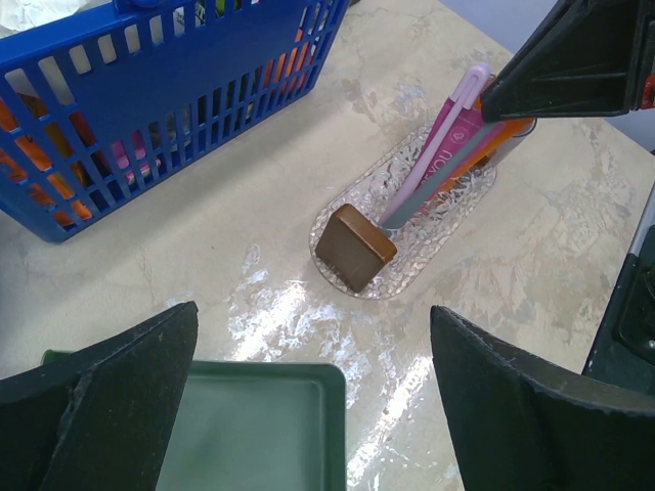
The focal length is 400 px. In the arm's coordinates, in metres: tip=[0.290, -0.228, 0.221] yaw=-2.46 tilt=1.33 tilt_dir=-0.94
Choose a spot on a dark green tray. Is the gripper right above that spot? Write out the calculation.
Dark green tray: pixel (258, 427)
Where the gripper would land: (272, 394)
Offset right in the picture ≈ -0.010 m
Offset up in the picture ≈ -0.025 m
Picture right, in the arm's axes = (cos(yaw), sin(yaw)) = (cos(-2.46), sin(-2.46)) = (-0.777, -0.630)
Picture up, in the arm's axes = (-sin(yaw), cos(yaw)) = (0.630, -0.777)
Move = offset right * picture right + offset up * picture up = -0.010 * (-0.777, -0.630) + (-0.025) * (0.630, -0.777) = (-0.008, 0.026) m
New position = tip + move = (0.290, -0.228) + (-0.008, 0.026) = (0.282, -0.202) m
Distance to move = sqrt((-0.008)^2 + 0.026^2) = 0.027 m
Lined up (within 0.02 m)? 0.027 >= 0.02, so no
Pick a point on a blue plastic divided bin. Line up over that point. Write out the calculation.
Blue plastic divided bin: pixel (119, 92)
Where the gripper would land: (272, 394)
Offset right in the picture ≈ -0.121 m
Offset up in the picture ≈ 0.162 m
Picture right, in the arm's axes = (cos(yaw), sin(yaw)) = (cos(-2.46), sin(-2.46)) = (-0.777, -0.630)
Picture up, in the arm's axes = (-sin(yaw), cos(yaw)) = (0.630, -0.777)
Move = offset right * picture right + offset up * picture up = -0.121 * (-0.777, -0.630) + 0.162 * (0.630, -0.777) = (0.196, -0.050) m
New position = tip + move = (0.290, -0.228) + (0.196, -0.050) = (0.486, -0.278) m
Distance to move = sqrt(0.196^2 + (-0.050)^2) = 0.202 m
Already lined up (within 0.02 m)? 0.202 >= 0.02, so no
